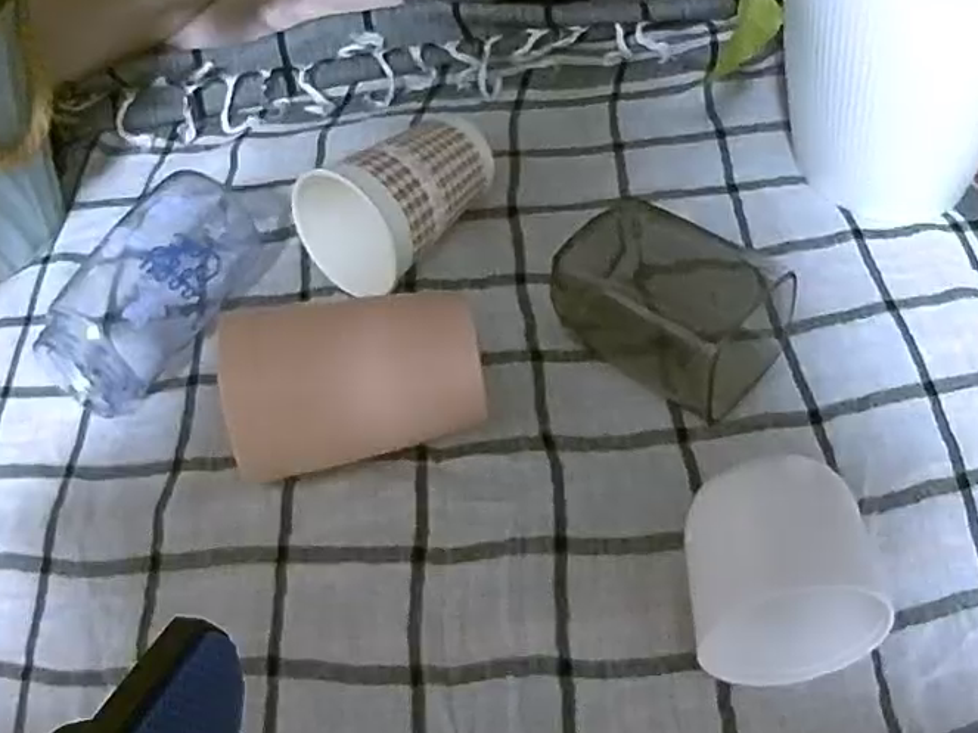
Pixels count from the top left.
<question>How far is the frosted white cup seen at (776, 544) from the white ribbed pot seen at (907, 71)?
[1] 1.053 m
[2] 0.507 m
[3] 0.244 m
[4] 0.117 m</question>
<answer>3</answer>
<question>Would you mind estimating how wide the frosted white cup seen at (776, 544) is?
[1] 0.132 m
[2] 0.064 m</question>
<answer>2</answer>
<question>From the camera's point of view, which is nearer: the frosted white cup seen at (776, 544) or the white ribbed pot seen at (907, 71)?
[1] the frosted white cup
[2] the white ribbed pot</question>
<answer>1</answer>
